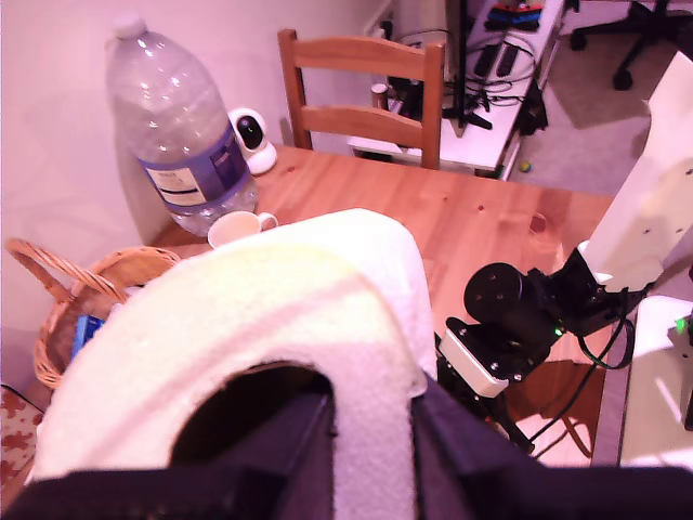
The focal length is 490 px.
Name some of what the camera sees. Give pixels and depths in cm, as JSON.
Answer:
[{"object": "wooden chair", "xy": [363, 81], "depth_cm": 139.5}, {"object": "paper towel roll", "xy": [250, 326], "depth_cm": 9.9}]

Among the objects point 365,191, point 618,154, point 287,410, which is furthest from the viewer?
point 618,154

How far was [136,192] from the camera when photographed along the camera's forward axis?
81.6 centimetres

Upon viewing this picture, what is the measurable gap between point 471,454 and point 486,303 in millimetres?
402

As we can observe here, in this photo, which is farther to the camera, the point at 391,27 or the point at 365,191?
the point at 391,27

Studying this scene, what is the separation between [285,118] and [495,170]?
62.1 cm

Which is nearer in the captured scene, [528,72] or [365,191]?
[365,191]

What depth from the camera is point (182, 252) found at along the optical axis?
836 mm

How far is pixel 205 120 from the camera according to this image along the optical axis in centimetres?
71.0

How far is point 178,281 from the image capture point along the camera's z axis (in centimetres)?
10.5

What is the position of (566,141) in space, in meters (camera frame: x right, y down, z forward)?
(0.827, -0.484, 1.911)

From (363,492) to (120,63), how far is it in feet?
2.308

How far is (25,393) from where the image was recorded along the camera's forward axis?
67.5 cm

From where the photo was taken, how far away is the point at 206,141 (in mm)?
719

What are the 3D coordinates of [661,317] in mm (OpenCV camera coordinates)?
(385, 65, 617)

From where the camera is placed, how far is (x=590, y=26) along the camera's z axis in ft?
7.536

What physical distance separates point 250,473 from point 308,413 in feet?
0.125

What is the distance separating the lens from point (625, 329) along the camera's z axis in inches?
24.56
